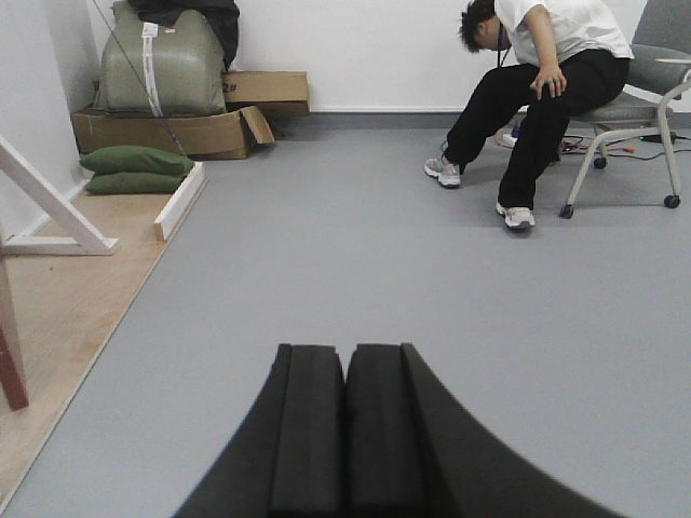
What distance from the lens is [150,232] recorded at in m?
2.129

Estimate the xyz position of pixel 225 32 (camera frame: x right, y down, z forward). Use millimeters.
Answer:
(-652, -1142, 2931)

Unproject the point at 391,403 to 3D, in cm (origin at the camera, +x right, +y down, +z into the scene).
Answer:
(1.0, 3.3, 11.0)

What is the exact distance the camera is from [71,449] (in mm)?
1217

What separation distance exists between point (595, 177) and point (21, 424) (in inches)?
101.46

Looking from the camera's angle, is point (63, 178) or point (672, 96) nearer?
point (672, 96)

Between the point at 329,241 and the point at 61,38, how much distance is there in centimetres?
192.3

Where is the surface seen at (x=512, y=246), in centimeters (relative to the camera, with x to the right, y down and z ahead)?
(64.3, 1.9, 205.2)

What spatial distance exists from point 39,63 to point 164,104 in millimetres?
628

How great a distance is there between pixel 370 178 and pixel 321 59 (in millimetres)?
972

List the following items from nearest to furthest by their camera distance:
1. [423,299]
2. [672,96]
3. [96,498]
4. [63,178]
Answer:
[96,498] < [423,299] < [672,96] < [63,178]

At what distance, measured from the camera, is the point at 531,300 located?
1736 millimetres

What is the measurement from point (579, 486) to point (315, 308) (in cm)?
87.2

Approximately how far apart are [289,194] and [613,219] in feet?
4.637

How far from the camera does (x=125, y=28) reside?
277.6 cm

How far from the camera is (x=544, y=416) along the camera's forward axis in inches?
51.35

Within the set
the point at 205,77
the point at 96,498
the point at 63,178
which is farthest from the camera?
the point at 205,77

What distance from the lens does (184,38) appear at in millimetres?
2750

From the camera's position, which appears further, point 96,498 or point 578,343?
point 578,343

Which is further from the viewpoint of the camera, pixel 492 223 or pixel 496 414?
pixel 492 223

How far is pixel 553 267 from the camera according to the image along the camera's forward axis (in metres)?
1.925

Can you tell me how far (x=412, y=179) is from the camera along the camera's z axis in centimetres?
265.6

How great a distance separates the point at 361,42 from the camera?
3135 mm
